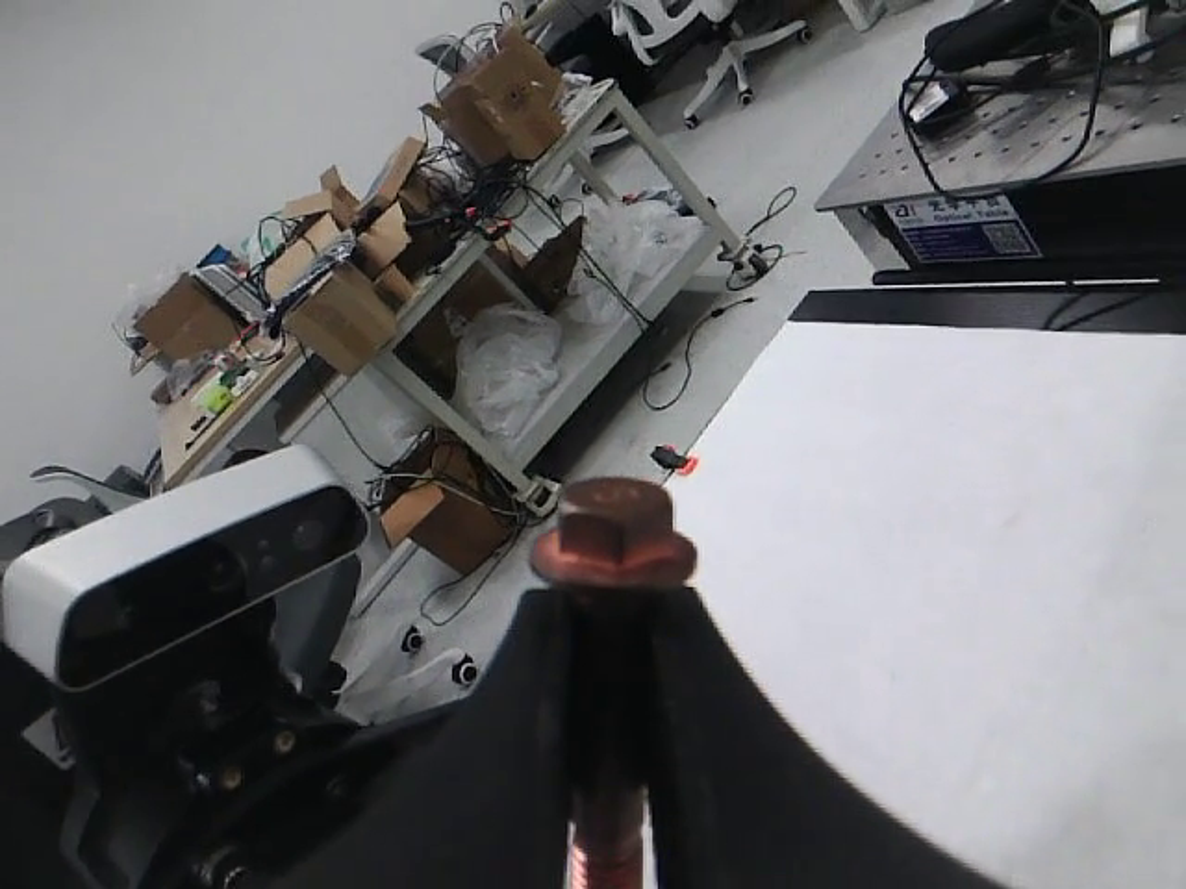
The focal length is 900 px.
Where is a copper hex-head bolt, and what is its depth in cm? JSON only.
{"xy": [616, 538], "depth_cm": 10.7}
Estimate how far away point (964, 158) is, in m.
0.734
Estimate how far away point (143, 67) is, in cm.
413.9
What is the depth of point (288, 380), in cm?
298.4
